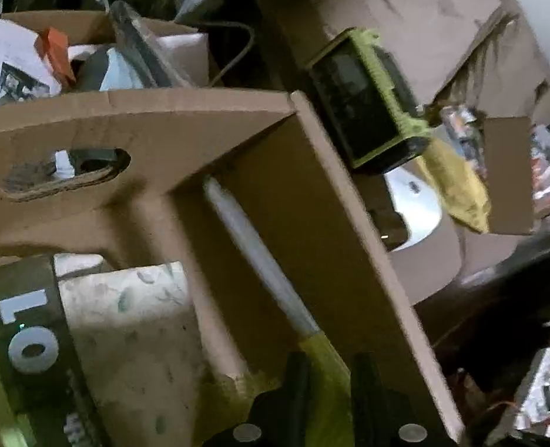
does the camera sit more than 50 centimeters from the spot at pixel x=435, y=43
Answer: yes
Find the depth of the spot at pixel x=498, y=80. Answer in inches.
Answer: 39 inches
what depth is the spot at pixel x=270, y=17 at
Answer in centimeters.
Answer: 45 centimeters
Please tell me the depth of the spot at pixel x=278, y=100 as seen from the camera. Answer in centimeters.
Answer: 18 centimeters
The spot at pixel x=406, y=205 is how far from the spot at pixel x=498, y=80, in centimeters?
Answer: 83 centimeters
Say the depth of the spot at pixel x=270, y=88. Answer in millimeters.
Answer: 467 millimeters
